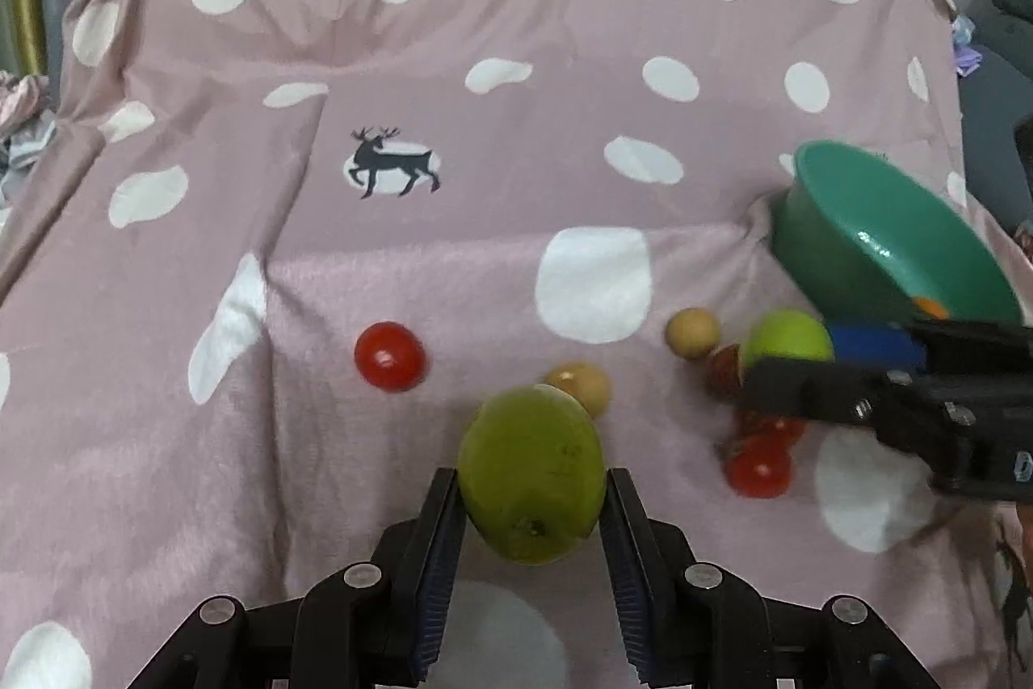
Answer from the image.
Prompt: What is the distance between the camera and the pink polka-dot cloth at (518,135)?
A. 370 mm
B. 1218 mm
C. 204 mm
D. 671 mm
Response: A

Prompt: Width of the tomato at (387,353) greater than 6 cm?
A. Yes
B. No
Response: B

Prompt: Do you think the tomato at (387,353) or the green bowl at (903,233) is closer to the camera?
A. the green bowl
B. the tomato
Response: B

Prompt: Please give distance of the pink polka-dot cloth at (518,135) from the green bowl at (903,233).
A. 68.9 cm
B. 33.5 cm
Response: B

